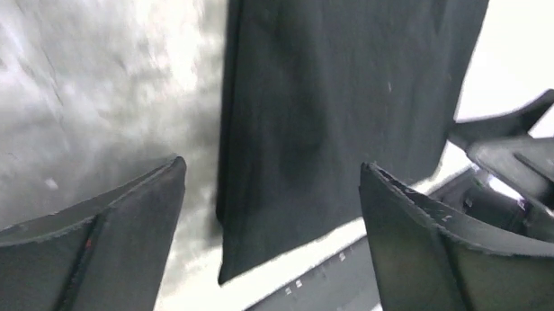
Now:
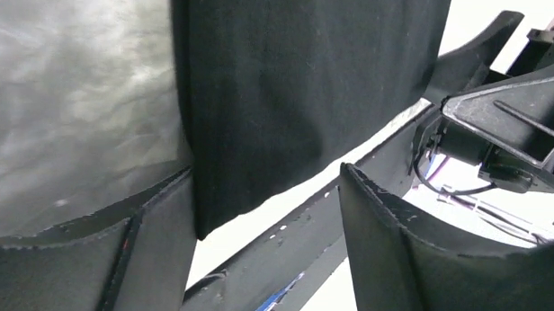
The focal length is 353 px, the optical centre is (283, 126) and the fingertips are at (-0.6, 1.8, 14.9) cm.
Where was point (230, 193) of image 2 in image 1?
[249, 249]
